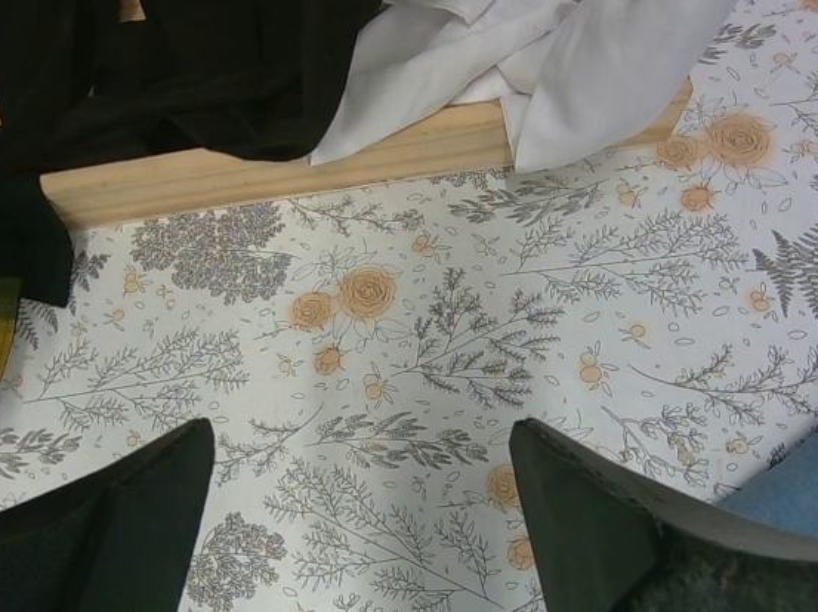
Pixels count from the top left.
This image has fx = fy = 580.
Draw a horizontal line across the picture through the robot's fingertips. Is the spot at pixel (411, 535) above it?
no

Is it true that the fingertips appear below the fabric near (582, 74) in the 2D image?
yes

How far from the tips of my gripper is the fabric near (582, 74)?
approximately 23.5 cm

